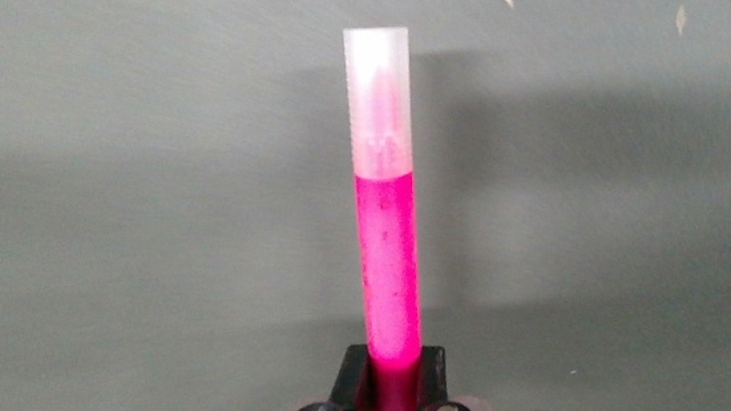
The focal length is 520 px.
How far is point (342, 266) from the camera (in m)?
0.187
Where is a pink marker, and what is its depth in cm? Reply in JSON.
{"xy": [386, 278], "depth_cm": 13.0}
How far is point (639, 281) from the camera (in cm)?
18.5
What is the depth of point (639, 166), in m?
0.173
